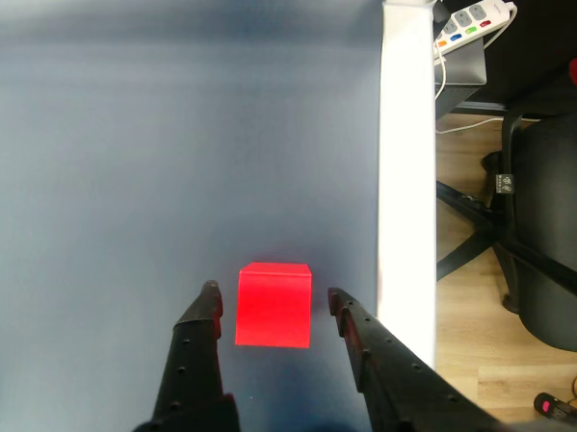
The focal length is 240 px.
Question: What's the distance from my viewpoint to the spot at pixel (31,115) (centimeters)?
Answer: Approximately 17.7 centimeters.

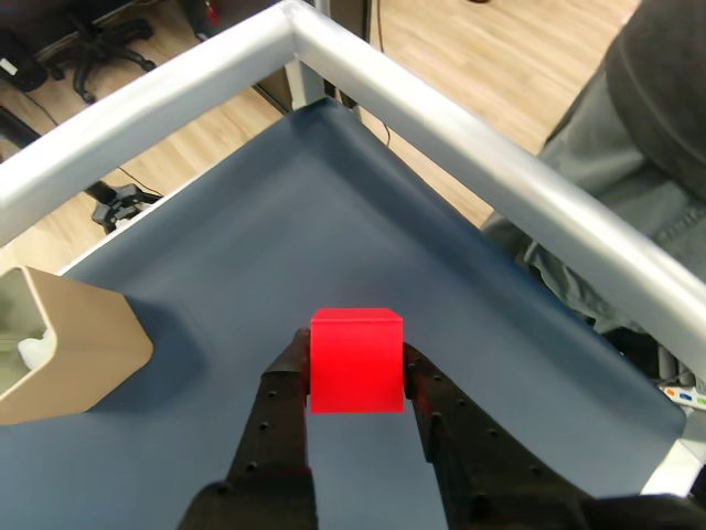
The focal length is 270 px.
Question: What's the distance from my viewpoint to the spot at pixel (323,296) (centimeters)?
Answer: Approximately 22.2 centimeters.

